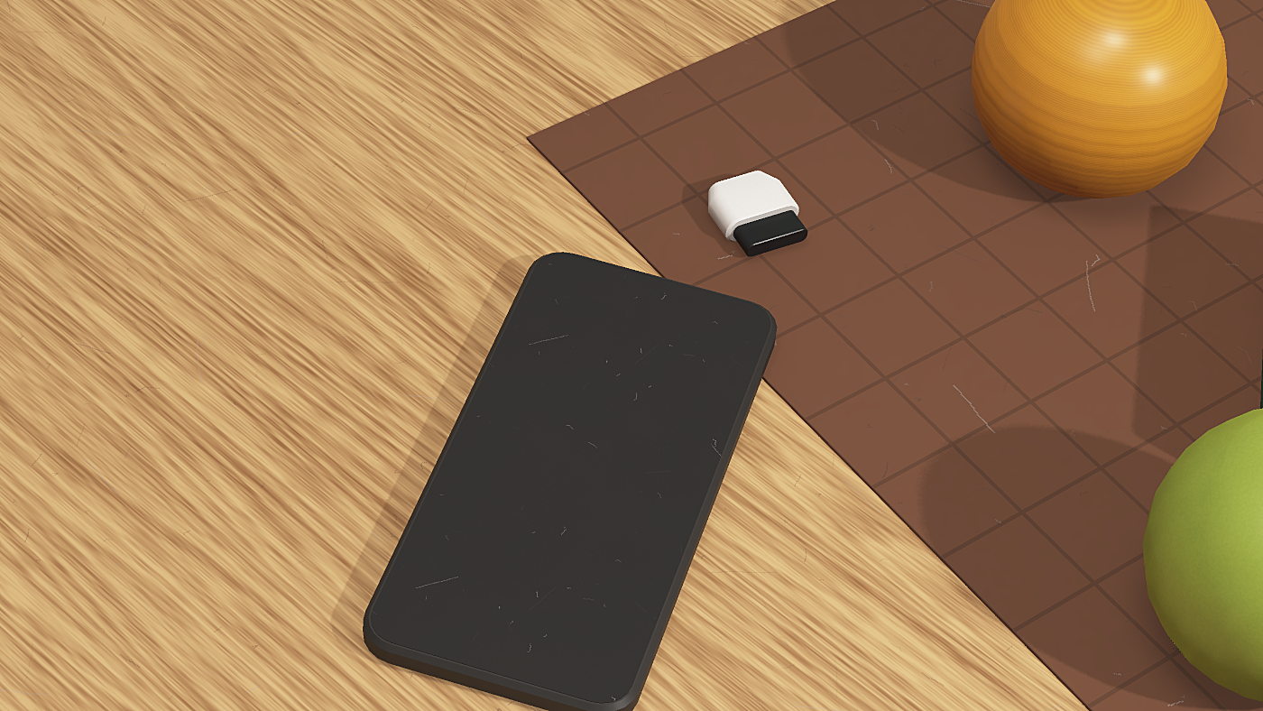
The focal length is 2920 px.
Range to the plug @ <756, 213> in centimeters?
89.4

I'd like the distance from the camera to the phone @ <573, 487>. I need it in centimeters.
81.6

depth from camera for the point at <1233, 450>
I need it in centimeters.
76.2

Depth reading at the point at <1080, 21> in centimeters?
87.5

What depth does the camera see the point at <657, 87> at in centimeters?
94.4

Between the point at <30, 143> and the phone @ <573, 487>, what's the distance in centimeters?
22.0

What's the distance between the plug @ <756, 213> and the point at <1020, 516> in centimeters?
13.1

Find out if the point at <1020, 516> is farther than 59 cm from the camera
Reply YES or NO.
YES.

